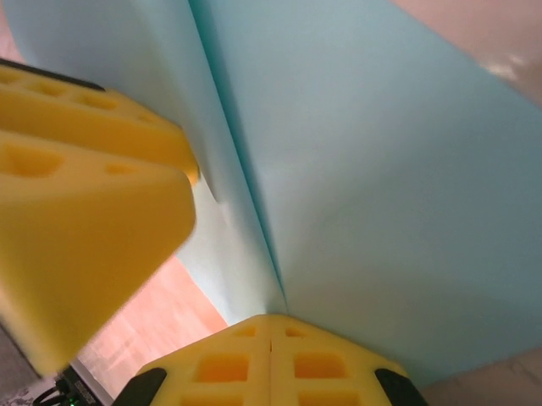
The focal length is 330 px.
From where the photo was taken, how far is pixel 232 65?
7.3 centimetres

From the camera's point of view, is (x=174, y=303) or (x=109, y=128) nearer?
(x=109, y=128)

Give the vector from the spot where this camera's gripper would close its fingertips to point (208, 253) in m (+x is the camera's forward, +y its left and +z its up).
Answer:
(0.010, 0.020, 0.021)

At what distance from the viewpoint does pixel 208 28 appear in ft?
0.242

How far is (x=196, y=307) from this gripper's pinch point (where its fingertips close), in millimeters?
41

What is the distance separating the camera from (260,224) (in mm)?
85

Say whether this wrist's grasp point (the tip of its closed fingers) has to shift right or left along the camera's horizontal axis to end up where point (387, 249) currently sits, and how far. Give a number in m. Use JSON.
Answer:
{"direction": "right", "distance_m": 0.022}

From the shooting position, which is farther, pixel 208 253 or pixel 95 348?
pixel 95 348

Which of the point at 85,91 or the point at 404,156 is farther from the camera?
the point at 85,91

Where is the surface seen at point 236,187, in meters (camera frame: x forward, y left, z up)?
(0.083, 0.009, 0.005)

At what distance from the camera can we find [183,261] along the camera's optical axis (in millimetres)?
117

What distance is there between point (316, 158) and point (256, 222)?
0.085 ft

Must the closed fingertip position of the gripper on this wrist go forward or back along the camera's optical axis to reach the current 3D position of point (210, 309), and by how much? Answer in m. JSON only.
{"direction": "forward", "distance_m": 0.023}

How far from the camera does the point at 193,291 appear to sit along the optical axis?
12.0 cm

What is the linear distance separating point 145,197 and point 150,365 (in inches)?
1.30

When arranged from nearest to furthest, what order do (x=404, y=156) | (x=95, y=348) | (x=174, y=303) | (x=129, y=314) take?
(x=404, y=156) < (x=174, y=303) < (x=129, y=314) < (x=95, y=348)

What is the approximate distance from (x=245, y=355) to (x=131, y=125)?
56 mm

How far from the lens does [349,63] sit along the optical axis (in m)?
0.056

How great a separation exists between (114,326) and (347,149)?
197mm

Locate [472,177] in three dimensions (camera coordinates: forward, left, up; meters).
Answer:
(0.050, -0.030, 0.004)

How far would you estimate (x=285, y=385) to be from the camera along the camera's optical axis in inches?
2.28

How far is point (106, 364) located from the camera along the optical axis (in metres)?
0.253

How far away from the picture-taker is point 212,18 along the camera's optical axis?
0.072 m

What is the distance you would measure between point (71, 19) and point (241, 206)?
90 millimetres

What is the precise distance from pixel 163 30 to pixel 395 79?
0.057 meters

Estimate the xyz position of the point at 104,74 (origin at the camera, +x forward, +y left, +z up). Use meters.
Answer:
(0.108, 0.054, 0.043)

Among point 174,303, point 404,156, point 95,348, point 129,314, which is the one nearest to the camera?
point 404,156
